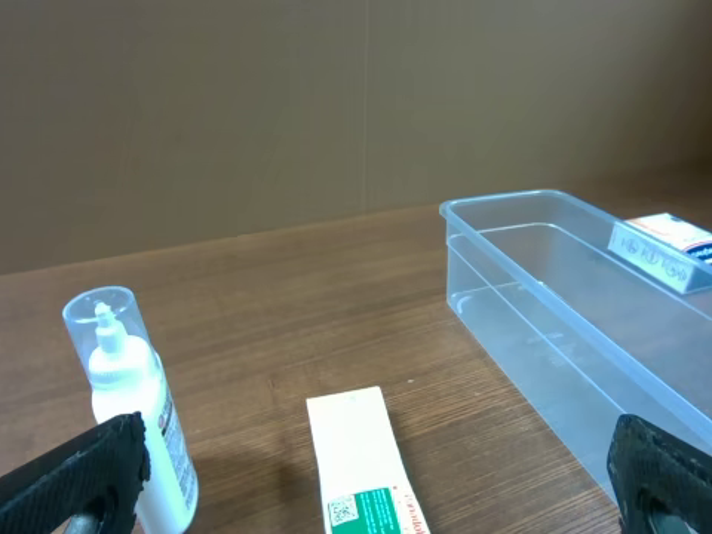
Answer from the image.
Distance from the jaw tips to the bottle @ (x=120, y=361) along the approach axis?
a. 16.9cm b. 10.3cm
b. 10.3cm
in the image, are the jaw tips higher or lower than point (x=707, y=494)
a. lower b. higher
b. higher
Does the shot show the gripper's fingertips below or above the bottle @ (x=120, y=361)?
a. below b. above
a. below
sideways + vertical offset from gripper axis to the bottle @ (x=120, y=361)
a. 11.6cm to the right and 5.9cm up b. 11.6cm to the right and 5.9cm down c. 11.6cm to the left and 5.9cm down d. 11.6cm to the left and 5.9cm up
c. 11.6cm to the left and 5.9cm down
